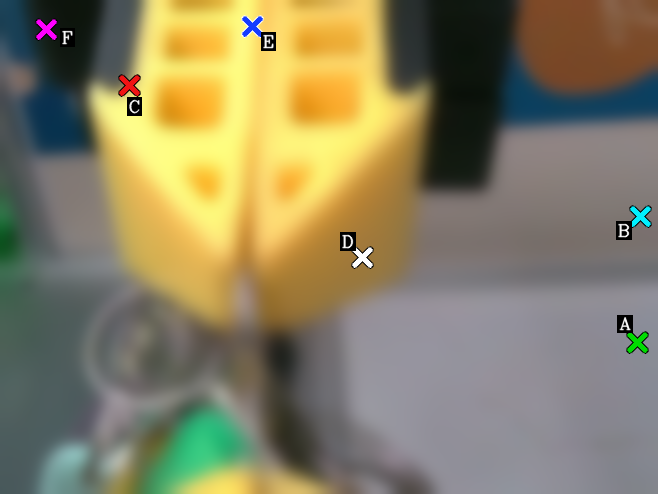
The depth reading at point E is 0.107 meters.
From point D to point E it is 0.039 meters.
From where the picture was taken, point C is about 0.100 meters away.
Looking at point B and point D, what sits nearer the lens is point D.
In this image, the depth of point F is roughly 0.146 meters.
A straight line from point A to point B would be 0.208 meters long.
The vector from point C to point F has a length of 0.061 meters.
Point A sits 0.661 meters from the camera.
